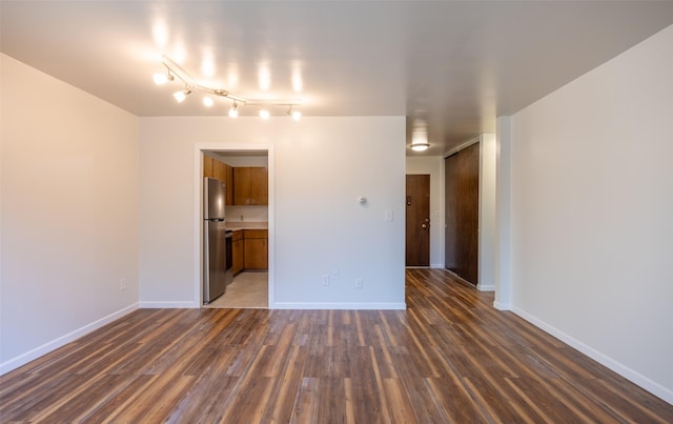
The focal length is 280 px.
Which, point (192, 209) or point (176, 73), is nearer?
point (176, 73)

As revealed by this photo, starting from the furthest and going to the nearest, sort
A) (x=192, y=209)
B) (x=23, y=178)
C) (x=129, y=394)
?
(x=192, y=209) > (x=23, y=178) > (x=129, y=394)

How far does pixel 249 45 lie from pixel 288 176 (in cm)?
183

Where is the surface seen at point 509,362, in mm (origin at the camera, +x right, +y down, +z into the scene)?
(1499, 1303, 2449)

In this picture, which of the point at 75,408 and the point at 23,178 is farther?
the point at 23,178

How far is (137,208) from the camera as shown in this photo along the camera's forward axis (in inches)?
147

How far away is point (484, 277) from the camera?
4688 mm

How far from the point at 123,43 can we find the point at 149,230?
2.44 metres

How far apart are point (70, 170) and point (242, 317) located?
235 centimetres

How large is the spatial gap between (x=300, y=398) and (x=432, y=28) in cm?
267

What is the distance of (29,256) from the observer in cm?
243

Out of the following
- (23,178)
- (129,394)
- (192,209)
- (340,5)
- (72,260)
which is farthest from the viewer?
(192,209)

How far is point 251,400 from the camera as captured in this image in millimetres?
1954

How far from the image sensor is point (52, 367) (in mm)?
2344

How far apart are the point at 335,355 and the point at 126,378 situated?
1.68 metres

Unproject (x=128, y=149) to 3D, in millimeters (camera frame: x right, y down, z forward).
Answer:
(-2638, -788, 3590)

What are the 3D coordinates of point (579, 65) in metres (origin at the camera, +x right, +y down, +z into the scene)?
(2.04, -1.23, 2.37)

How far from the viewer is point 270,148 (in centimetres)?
373

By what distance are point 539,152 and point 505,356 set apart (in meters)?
2.22

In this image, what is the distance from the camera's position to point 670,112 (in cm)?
191

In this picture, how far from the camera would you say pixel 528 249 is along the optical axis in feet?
11.1

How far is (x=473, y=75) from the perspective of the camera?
2525 mm

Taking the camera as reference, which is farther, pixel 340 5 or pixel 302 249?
pixel 302 249
